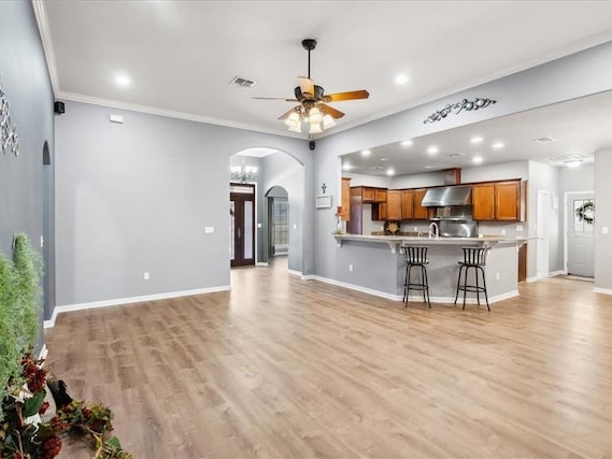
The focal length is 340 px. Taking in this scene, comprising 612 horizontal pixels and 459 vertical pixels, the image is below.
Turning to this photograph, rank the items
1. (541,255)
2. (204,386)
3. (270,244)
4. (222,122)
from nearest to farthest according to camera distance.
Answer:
(204,386) < (222,122) < (541,255) < (270,244)

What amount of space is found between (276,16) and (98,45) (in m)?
2.06

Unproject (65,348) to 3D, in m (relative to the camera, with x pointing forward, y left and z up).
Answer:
(3.53, 2.56, -1.27)

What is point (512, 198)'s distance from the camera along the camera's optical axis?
7.70 m

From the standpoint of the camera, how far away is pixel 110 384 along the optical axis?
110 inches

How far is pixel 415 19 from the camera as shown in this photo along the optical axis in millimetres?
3238

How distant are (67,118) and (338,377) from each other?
524 centimetres

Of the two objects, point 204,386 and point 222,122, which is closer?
point 204,386

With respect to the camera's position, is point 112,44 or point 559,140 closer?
point 112,44

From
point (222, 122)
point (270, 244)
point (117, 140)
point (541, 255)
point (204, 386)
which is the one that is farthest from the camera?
point (270, 244)

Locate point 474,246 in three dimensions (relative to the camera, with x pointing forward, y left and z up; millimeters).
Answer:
(5466, -2700, -275)

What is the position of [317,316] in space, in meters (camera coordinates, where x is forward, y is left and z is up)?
(4.79, -0.16, -1.23)

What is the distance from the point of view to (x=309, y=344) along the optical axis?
146 inches

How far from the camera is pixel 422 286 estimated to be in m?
5.57

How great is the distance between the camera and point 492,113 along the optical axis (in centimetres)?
441

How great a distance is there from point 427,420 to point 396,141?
175 inches

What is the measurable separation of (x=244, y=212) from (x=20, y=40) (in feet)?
25.2

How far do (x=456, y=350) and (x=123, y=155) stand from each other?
548 centimetres

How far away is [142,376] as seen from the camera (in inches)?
115

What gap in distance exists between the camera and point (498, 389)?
2771 mm

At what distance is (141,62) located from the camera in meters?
4.05

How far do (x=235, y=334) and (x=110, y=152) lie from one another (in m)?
3.59

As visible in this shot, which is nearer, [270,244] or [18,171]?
[18,171]
